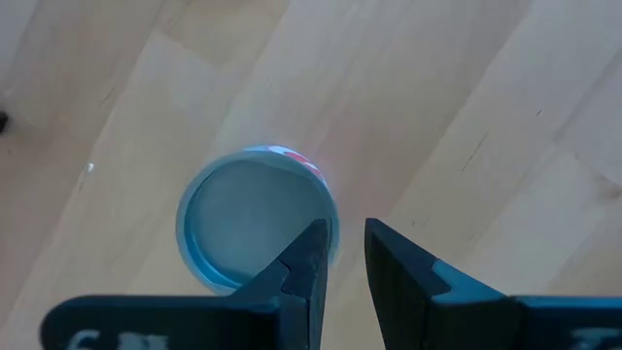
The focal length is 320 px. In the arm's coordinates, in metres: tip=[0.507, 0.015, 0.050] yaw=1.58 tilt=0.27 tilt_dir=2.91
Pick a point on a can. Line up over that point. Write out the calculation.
Can: pixel (258, 233)
Going straight down, the gripper lands at: (328, 208)
Error right in the picture ≈ -0.032 m
Error up in the picture ≈ -0.007 m
Picture right, in the arm's axes = (cos(yaw), sin(yaw)) = (cos(1.58), sin(1.58)) = (-0.009, 1.000)
Picture up, in the arm's axes = (-sin(yaw), cos(yaw)) = (-1.000, -0.009)
Move = error right · picture right + error up · picture up = -0.032 · (-0.009, 1.000) + (-0.007) · (-1.000, -0.009) = (0.007, -0.032) m
Goal = tip + move = (0.507, 0.015) + (0.007, -0.032) = (0.514, -0.017) m
Length of the move = √(0.007² + (-0.032)²) = 0.033 m
Lined up before moving (within 0.02 m)? 0.033 ≥ 0.02, so no
